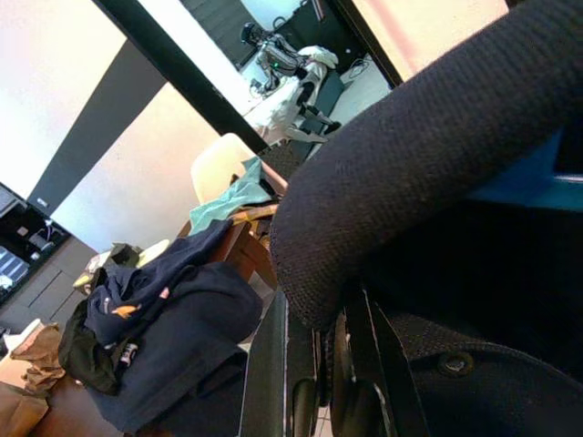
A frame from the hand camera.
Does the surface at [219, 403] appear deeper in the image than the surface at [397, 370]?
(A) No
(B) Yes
(B)
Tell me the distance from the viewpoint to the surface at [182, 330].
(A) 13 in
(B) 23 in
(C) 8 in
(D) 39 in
(B)
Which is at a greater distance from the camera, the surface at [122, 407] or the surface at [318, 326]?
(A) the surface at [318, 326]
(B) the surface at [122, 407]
(B)
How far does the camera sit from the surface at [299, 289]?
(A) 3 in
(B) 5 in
(A)
